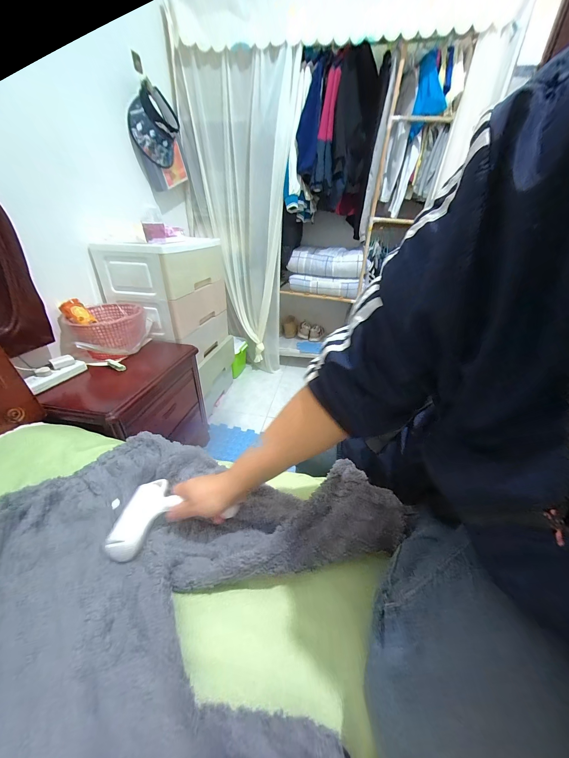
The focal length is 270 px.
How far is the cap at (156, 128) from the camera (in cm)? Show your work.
Endpoints: (145, 78), (167, 168)
True size ≈ 37.5 cm
Apparent size = √((167 - 145)² + (168 - 78)²) = 93 px
Distance from the camera = focal length × true size / apparent size = 270 × 37.5 / 93 = 108.9 cm
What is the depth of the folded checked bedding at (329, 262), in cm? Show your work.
Endpoints: (288, 261), (362, 263)
True size ≈ 42.2 cm
Apparent size = √((362 - 288)² + (263 - 261)²) = 74 px
Distance from the camera = focal length × true size / apparent size = 270 × 42.2 / 74 = 154.0 cm
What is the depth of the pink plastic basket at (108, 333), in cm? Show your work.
Endpoints: (60, 338), (147, 328)
True size ≈ 29.0 cm
Apparent size = √((147 - 60)² + (338 - 328)²) = 88 px
Distance from the camera = focal length × true size / apparent size = 270 × 29.0 / 88 = 89.0 cm
